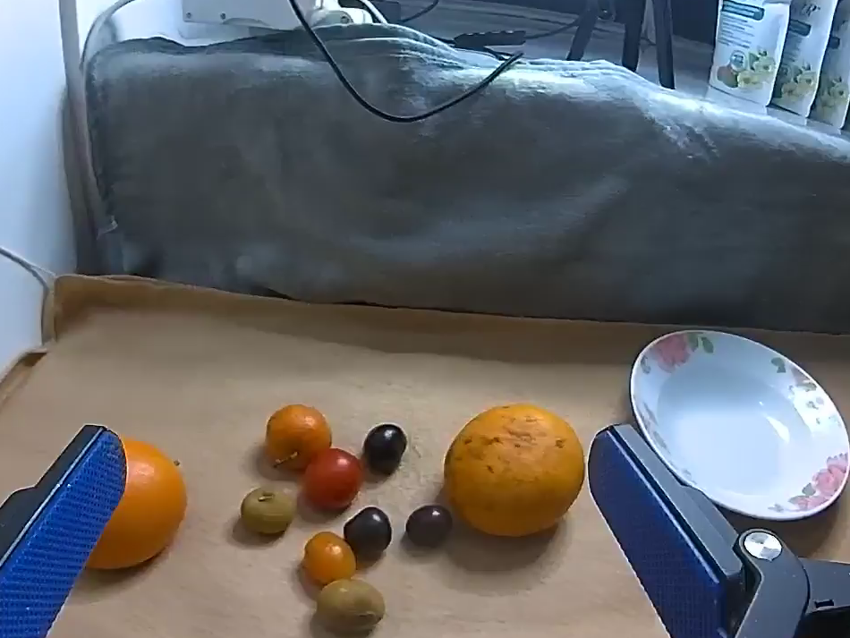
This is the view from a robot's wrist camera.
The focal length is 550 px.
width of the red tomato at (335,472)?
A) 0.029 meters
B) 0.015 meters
A)
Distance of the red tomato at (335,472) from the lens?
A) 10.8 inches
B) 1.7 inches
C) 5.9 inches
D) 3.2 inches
A)
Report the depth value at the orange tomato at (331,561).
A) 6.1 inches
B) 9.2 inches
B)
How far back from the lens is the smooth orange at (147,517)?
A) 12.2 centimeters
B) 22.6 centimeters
B)
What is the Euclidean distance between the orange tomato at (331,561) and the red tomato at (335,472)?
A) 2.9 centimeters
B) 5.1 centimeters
B)
